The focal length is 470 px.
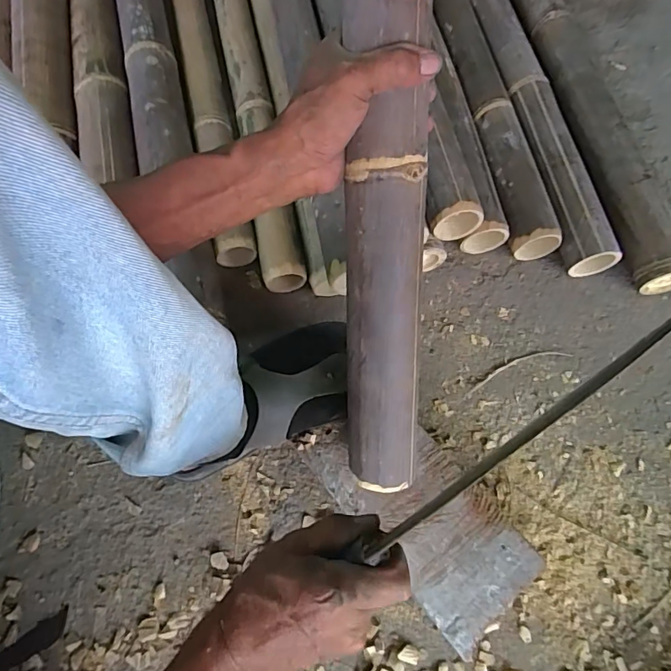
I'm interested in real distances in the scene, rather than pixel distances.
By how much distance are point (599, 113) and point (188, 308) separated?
0.697 m

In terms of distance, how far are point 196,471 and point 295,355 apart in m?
0.168

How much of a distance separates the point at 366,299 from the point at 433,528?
0.250 m

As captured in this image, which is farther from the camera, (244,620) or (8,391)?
(244,620)

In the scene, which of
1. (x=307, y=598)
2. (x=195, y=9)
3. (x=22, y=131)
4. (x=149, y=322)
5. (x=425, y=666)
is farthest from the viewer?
(x=195, y=9)

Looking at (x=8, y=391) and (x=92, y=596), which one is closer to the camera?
(x=8, y=391)

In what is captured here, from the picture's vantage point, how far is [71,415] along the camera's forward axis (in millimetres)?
243

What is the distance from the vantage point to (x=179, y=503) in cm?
54.7

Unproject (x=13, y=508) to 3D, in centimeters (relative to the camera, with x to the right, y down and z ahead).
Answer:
(-37.4, 20.1, 55.0)

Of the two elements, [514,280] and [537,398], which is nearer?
[537,398]

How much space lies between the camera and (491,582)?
1.497 ft

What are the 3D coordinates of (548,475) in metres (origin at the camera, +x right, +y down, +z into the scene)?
(0.245, 0.161, 0.549)

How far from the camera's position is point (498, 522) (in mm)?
476

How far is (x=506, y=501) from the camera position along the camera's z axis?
0.537 meters

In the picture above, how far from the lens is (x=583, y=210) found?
59.9 centimetres

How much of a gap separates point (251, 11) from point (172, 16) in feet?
0.454

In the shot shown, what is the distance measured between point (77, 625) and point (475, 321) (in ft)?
1.878

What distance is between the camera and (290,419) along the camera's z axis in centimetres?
46.7

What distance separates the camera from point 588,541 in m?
0.525

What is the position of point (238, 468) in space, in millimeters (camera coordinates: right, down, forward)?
(-114, 156, 557)

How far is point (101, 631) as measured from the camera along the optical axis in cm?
50.4

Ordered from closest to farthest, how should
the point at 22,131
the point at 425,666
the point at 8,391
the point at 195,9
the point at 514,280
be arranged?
1. the point at 22,131
2. the point at 8,391
3. the point at 425,666
4. the point at 514,280
5. the point at 195,9

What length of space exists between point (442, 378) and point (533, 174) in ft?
0.964
